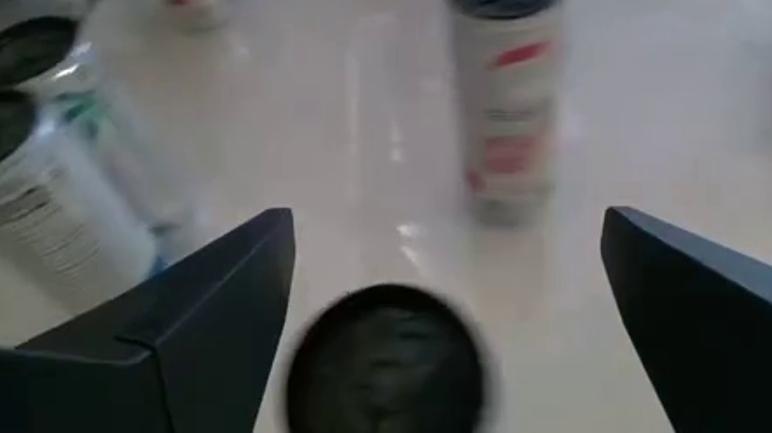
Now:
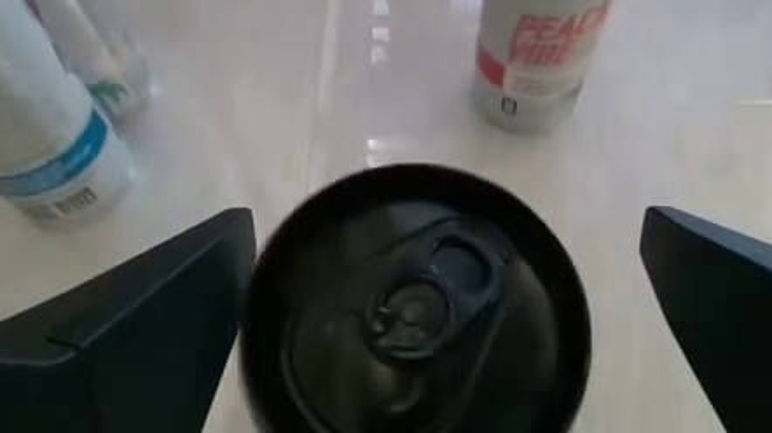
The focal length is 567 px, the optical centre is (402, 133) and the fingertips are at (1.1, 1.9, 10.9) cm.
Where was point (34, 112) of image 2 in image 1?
[115, 259]
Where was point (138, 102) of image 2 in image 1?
[189, 232]
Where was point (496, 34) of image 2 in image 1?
[471, 152]
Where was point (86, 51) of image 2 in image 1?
[148, 201]
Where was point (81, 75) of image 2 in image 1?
[146, 223]
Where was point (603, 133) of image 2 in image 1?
[578, 219]
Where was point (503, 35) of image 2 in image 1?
[477, 154]
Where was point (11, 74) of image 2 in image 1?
[100, 233]
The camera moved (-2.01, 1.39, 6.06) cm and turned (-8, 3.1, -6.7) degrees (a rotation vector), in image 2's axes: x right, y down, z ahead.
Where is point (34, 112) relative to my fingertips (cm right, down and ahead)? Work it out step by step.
Same point in image 1: (115, 259)
Lens distortion: small
With the camera's turn undone = (115, 259) rotated by (8, -3.1, 6.7) degrees = (72, 144)
Parallax in x = 72 − 34 = 38 px
Pixels from centre = 72 − 402 = -330 px
Depth = (focal length × move right − pixels from centre × move ahead) ÷ parallax = (567 × (-2.01) − (-330) × 6.06) ÷ 38 = (-1139.67 − (-1999.8)) ÷ 38 = 860.13 ÷ 38 = 22.6 cm
Right of the camera ≈ -14.9 cm
Down from the camera ≈ -0.8 cm
From the fingertips = (right, down, depth) − fingertips = (-14.9, -0.8, 22.6) − (1.1, 1.9, 10.9) = (-16.0, -2.7, 11.7) cm
Between the fingers? no
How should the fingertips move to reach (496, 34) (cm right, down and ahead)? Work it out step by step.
Same point in image 1: (471, 152)
Lens distortion: small
With the camera's turn undone = (471, 152) rotated by (8, -3.1, 6.7) degrees = (442, 79)
Parallax in x = 442 − 496 = -54 px
Pixels from centre = 442 − 402 = 40 px
Depth = (focal length × move right − pixels from centre × move ahead) ÷ parallax = (567 × (-2.01) − 40 × 6.06) ÷ (-54) = (-1139.67 − 242.4) ÷ (-54) = -1382.07 ÷ (-54) = 25.6 cm
Right of the camera = (x − centre x) × depth ÷ focal length = (496 − 402) × 25.6 ÷ 567 = 4.2 cm
Down from the camera = (y − centre y) × depth ÷ focal length = (34 − 133) × 25.6 ÷ 567 = -4.5 cm
From the fingertips = (right, down, depth) − fingertips = (4.2, -4.5, 25.6) − (1.1, 1.9, 10.9) = (3.1, -6.4, 14.7) cm
Between the fingers? no
